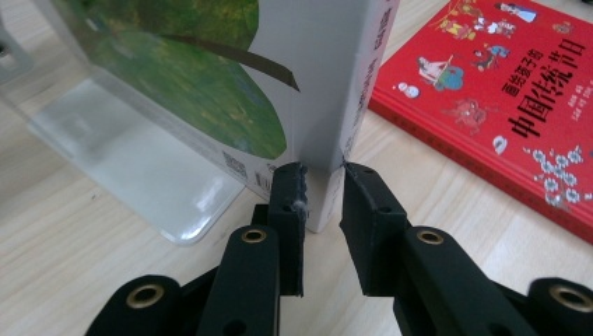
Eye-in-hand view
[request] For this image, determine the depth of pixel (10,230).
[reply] 14.9 cm.
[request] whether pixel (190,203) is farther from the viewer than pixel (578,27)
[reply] No.
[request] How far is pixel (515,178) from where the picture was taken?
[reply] 15.8 cm.
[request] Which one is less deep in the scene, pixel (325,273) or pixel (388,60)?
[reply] Pixel (325,273).
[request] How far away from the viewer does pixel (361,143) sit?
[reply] 18.0 cm.
